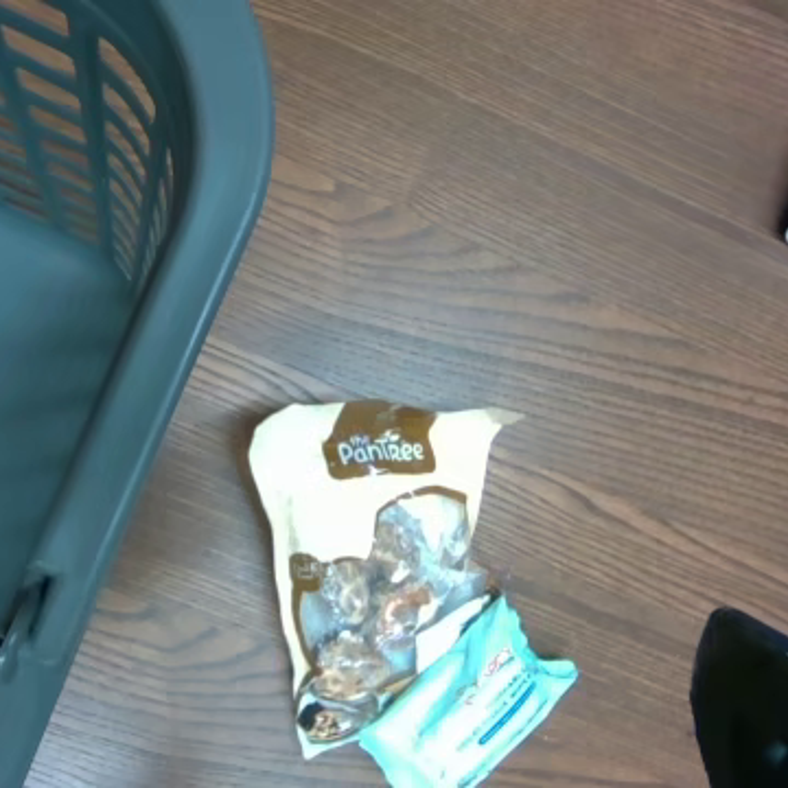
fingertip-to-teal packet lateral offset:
Right by 0.093 meters.
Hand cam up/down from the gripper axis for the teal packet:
Down.
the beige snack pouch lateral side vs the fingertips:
Right.
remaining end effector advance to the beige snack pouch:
0.273 meters.
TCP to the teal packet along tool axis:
0.219 meters.
